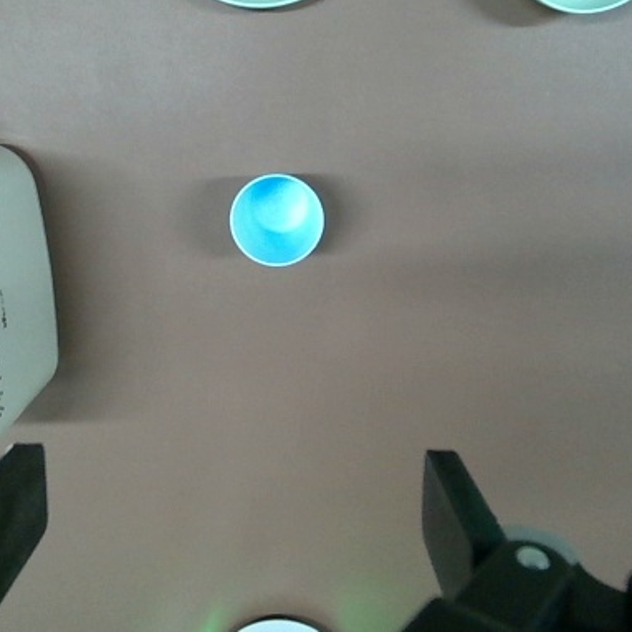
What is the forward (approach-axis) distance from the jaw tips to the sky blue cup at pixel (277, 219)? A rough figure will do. ~45 cm.
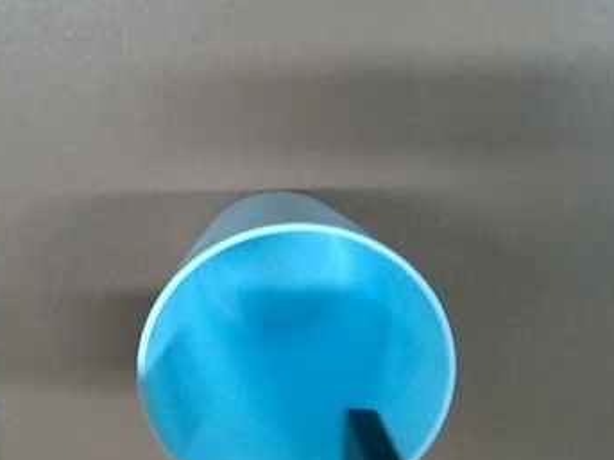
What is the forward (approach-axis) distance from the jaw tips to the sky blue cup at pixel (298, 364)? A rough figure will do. ~7 cm.
